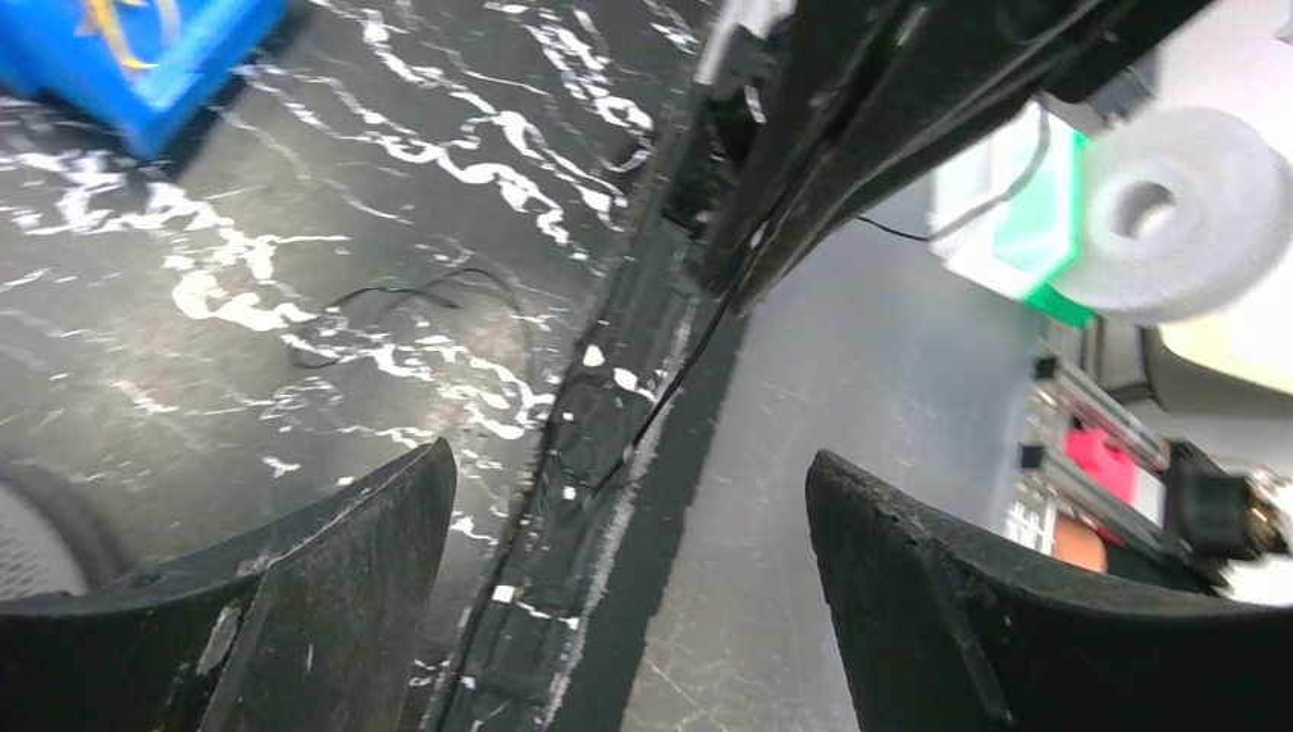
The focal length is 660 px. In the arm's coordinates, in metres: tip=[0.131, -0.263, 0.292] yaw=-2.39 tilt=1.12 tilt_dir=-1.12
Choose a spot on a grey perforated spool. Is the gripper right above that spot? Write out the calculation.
Grey perforated spool: at (38, 563)
Where the gripper would land: (380, 464)
Error right in the picture ≈ -0.137 m
Error up in the picture ≈ -0.041 m
Picture right, in the arm's axes = (cos(yaw), sin(yaw)) = (cos(-2.39), sin(-2.39)) = (-0.731, -0.683)
Picture up, in the arm's axes = (-sin(yaw), cos(yaw)) = (0.683, -0.731)
Move = error right × picture right + error up × picture up = -0.137 × (-0.731, -0.683) + (-0.041) × (0.683, -0.731) = (0.072, 0.124) m
Target = tip + move = (0.131, -0.263) + (0.072, 0.124) = (0.203, -0.139) m
Distance to move = √(0.072² + 0.124²) = 0.143 m
Lined up (within 0.02 m)? 0.143 ≥ 0.02, so no
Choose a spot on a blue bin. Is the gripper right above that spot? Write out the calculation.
Blue bin: at (55, 61)
Where the gripper would land: (380, 464)
Error right in the picture ≈ -0.150 m
Error up in the picture ≈ 0.161 m
Picture right, in the arm's axes = (cos(yaw), sin(yaw)) = (cos(-2.39), sin(-2.39)) = (-0.731, -0.683)
Picture up, in the arm's axes = (-sin(yaw), cos(yaw)) = (0.683, -0.731)
Move = error right × picture right + error up × picture up = -0.150 × (-0.731, -0.683) + 0.161 × (0.683, -0.731) = (0.220, -0.015) m
Target = tip + move = (0.131, -0.263) + (0.220, -0.015) = (0.351, -0.278) m
Distance to move = √(0.220² + (-0.015)²) = 0.221 m
Lined up (within 0.02 m)? 0.221 ≥ 0.02, so no
